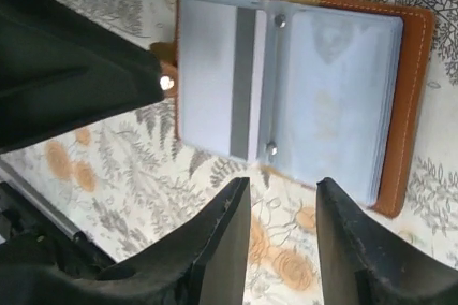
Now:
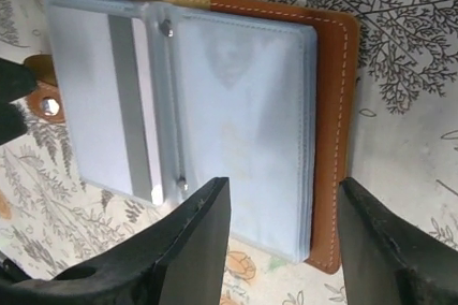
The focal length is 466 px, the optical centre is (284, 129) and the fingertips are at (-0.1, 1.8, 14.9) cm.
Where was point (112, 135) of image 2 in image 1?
[220, 104]
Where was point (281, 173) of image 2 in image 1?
[362, 131]
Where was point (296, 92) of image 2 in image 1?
[382, 67]
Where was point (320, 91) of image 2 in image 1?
[400, 67]
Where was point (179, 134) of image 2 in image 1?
[276, 104]
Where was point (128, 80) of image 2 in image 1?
[243, 58]
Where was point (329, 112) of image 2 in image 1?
[406, 83]
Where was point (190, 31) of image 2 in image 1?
[303, 20]
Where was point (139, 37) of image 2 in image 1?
[260, 24]
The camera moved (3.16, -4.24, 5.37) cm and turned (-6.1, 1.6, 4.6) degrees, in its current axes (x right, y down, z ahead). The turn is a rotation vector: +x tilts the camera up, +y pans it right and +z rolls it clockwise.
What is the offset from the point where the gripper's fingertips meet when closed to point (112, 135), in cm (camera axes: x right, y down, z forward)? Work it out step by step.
Match in image 1: (220, 104)
Lens distortion: small
Without the rotation = (220, 104) rotated by (6.1, -1.6, -4.6) degrees = (202, 59)
Disparity in x = 202 - 112 = 90 px
Pixels from centre = 202 - 284 = -82 px
Depth = (focal length × move right - pixels from centre × move ahead) / disparity = (466 × 3.16 - (-82) × 5.37) / 90 = (1472.56 - (-440.34)) / 90 = 1912.9 / 90 = 21.3 cm
Right of the camera = (x - centre x) × depth / focal length = (112 - 284) × 21.3 / 466 = -7.9 cm
Down from the camera = (y - centre y) × depth / focal length = (135 - 129) × 21.3 / 466 = 0.3 cm
From the fingertips = (right, down, depth) - fingertips = (-7.9, 0.3, 21.3) - (-0.1, 1.8, 14.9) = (-7.8, -1.5, 6.4) cm
Between the fingers? no
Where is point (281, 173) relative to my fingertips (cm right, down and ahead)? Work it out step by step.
Match in image 1: (362, 131)
Lens distortion: small
Without the rotation = (362, 131) rotated by (6.1, -1.6, -4.6) degrees = (347, 76)
Disparity in y = 76 - 173 = -97 px
Pixels from centre = 76 - 129 = -53 px
Depth = (focal length × move down - pixels from centre × move ahead) / disparity = (466 × (-4.24) - (-53) × 5.37) / (-97) = (-1975.84 - (-284.61)) / (-97) = -1691.23 / (-97) = 17.4 cm
Right of the camera = (x - centre x) × depth / focal length = (281 - 284) × 17.4 / 466 = -0.1 cm
Down from the camera = (y - centre y) × depth / focal length = (173 - 129) × 17.4 / 466 = 1.6 cm
From the fingertips = (right, down, depth) - fingertips = (-0.1, 1.6, 17.4) - (-0.1, 1.8, 14.9) = (0.0, -0.2, 2.5) cm
Between the fingers? no
